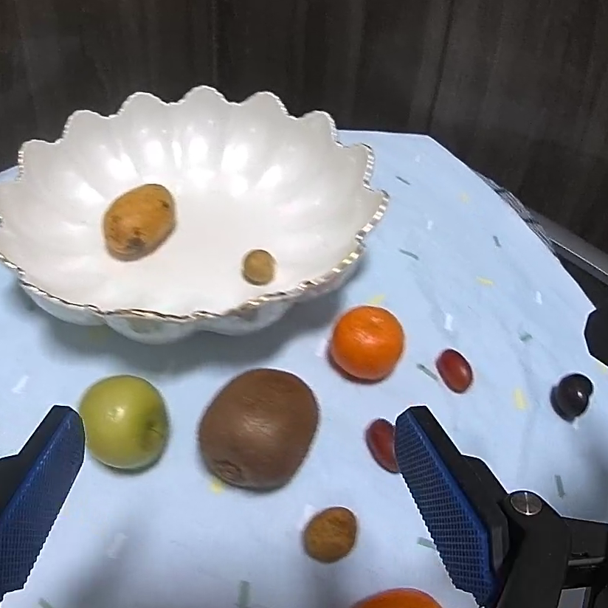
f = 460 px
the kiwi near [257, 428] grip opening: 5 centimeters
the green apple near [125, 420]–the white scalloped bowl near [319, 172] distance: 25 centimeters
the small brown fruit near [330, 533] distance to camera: 18 centimeters
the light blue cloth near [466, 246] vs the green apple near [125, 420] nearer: the green apple
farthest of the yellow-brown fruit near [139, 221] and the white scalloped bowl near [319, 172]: the white scalloped bowl
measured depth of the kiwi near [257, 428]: 20 centimeters
